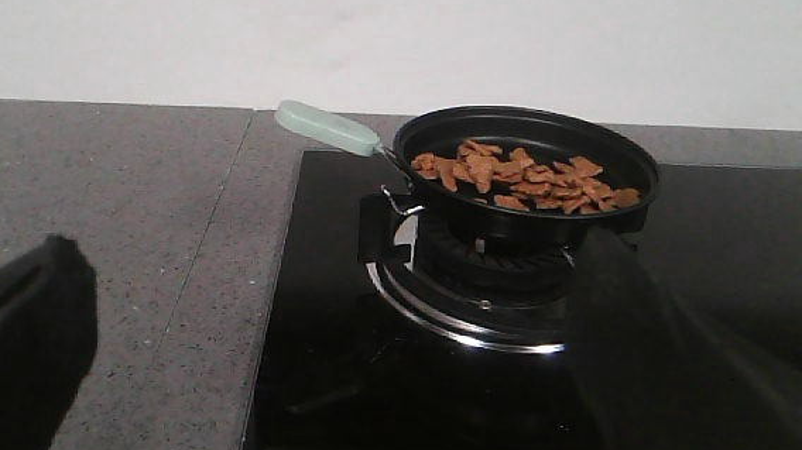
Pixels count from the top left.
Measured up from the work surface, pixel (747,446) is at 22.7 cm.
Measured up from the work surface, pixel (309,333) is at 0.0 cm.
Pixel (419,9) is 11.2 cm above the work surface.
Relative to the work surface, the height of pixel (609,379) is 21.7 cm.
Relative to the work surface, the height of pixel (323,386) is 0.0 cm.
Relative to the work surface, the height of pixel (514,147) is 6.4 cm.
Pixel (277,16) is 10.0 cm above the work surface.
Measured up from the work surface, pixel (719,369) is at 23.0 cm.
